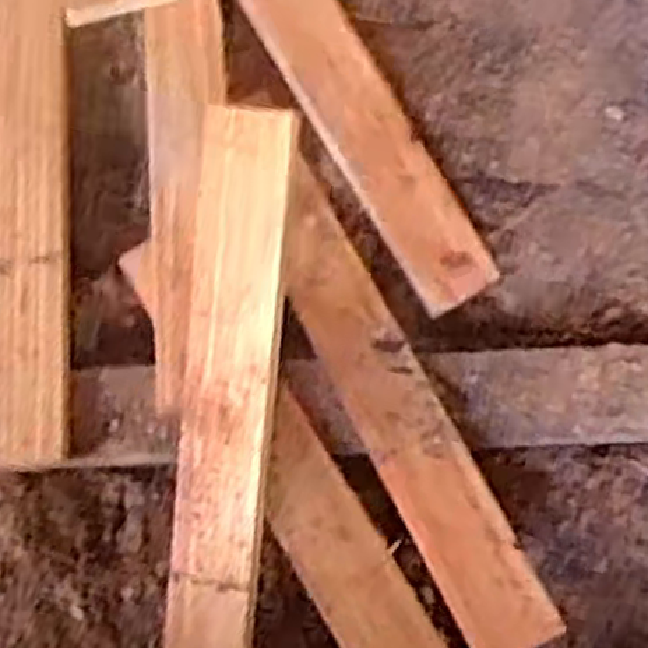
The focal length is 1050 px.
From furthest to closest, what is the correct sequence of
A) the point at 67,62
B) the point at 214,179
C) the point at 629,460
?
the point at 67,62, the point at 629,460, the point at 214,179

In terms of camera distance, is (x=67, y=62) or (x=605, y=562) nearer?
(x=605, y=562)

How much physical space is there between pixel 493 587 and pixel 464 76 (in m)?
0.44

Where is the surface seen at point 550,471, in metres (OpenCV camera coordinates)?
(0.176, 0.115, 0.805)

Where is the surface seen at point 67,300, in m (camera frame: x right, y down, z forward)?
(-0.200, -0.018, 0.836)

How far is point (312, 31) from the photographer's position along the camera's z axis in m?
0.84

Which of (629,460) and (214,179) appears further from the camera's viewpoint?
(629,460)

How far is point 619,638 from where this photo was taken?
784 millimetres

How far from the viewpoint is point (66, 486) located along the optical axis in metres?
0.84

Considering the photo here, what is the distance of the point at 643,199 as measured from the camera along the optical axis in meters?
0.86

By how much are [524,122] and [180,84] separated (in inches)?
11.47

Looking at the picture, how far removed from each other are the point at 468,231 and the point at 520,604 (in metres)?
0.30

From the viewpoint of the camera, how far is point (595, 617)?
78.7cm

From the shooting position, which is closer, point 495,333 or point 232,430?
point 232,430

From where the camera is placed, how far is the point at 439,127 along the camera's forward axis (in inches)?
34.82

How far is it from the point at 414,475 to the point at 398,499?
0.066 feet

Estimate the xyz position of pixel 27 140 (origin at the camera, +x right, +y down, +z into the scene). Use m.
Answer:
(-0.238, -0.147, 0.865)

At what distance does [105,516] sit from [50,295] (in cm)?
18.0

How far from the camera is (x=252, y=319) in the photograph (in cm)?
74.1

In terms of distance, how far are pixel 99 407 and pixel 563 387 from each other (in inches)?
13.91

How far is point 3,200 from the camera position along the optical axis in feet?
2.79

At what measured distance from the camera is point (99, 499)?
0.84 m

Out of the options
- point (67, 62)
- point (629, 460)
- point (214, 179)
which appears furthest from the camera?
point (67, 62)
